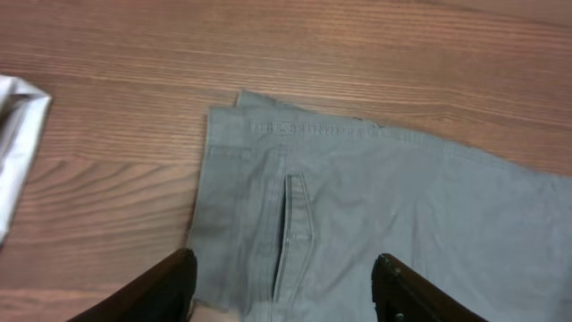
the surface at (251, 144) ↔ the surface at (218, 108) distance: 0.05 meters
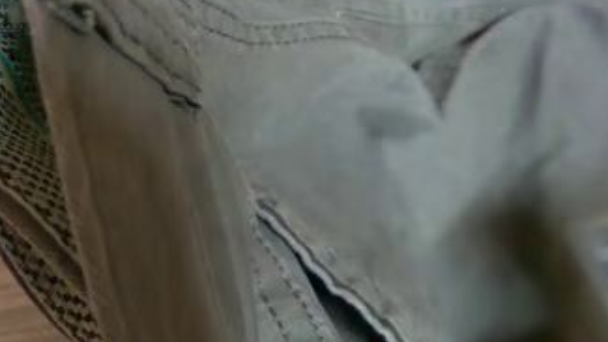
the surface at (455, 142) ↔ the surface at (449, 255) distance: 0.05 meters
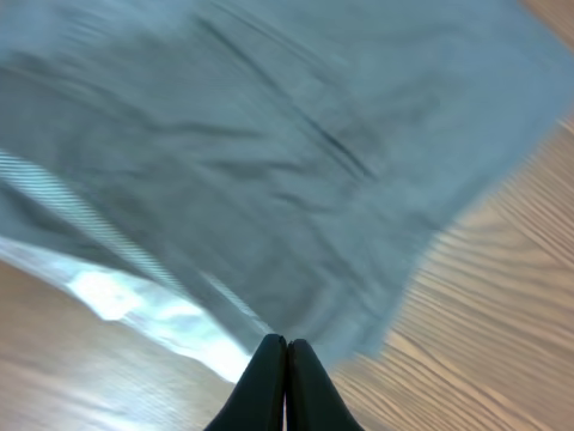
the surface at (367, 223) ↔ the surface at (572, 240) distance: 0.22 meters
